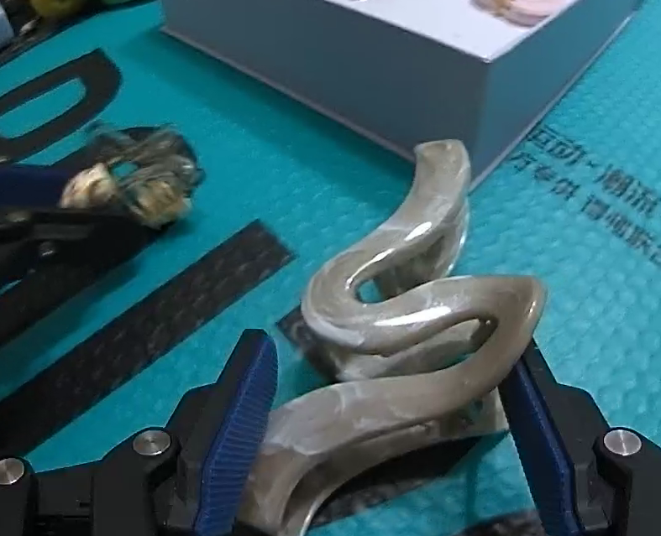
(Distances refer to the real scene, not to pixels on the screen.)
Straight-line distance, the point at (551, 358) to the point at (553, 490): 3 in.
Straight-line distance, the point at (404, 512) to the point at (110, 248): 5 in.
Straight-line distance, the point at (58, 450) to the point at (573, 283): 7 in.
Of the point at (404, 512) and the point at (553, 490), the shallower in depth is the point at (553, 490).
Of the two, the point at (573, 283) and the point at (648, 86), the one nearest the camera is the point at (573, 283).
